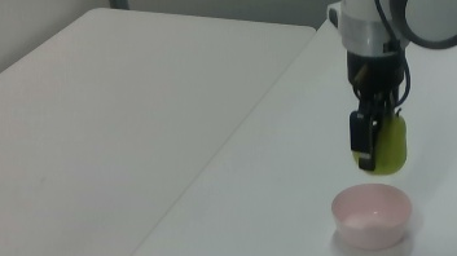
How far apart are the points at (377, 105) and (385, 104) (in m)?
0.01
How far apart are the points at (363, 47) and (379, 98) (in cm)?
9.1
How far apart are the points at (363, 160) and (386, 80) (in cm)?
12.0
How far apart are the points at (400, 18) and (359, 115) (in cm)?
17.9
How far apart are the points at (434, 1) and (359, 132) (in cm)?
23.9
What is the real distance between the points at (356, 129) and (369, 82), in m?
0.06
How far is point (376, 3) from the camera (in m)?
0.92
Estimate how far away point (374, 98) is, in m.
1.01
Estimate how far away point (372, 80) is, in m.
0.99
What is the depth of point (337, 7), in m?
1.00
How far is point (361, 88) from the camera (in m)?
1.00
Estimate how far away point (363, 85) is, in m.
1.00
